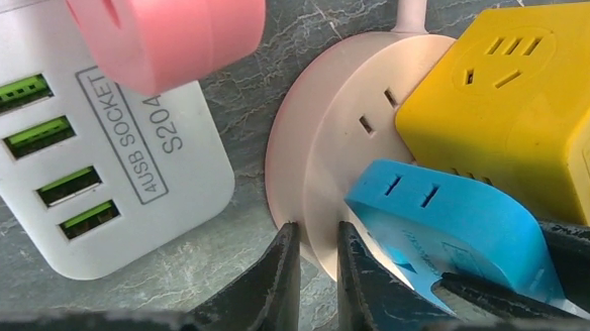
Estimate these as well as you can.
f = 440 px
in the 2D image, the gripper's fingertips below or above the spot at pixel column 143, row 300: above
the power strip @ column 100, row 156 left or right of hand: left
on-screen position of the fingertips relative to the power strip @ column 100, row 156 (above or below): below
